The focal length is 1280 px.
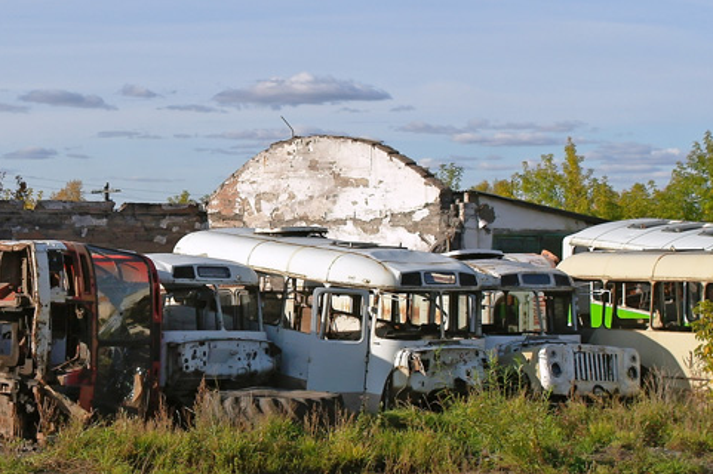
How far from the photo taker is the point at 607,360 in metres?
17.4

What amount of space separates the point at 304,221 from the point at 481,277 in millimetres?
14959

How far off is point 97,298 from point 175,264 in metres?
2.54

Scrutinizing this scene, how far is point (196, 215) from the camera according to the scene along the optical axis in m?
32.4

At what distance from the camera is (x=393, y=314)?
17.0 m

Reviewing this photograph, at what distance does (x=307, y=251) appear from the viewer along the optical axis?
18382mm

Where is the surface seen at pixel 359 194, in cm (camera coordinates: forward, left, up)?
(3103, -6, 103)

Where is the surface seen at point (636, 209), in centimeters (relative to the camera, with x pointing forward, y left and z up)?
(4427, -959, 94)

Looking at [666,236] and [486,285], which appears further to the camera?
[666,236]

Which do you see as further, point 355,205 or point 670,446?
point 355,205

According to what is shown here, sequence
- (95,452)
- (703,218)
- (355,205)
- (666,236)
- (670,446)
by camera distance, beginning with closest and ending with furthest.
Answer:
(95,452)
(670,446)
(666,236)
(355,205)
(703,218)

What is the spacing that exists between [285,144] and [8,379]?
1940cm

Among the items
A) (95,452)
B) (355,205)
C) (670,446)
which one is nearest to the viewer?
(95,452)

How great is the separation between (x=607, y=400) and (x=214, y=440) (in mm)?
6804

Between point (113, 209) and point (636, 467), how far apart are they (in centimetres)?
1980

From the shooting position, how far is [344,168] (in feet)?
103

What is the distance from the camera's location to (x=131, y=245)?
103 feet

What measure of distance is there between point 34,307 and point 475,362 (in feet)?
18.7

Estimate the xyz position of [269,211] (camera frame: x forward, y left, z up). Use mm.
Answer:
(32928, 2265, 669)

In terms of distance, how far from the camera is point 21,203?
1187 inches

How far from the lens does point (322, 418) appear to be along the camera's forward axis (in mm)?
14151

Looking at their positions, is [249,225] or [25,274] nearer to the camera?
[25,274]

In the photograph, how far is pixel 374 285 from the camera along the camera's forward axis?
16.8 m
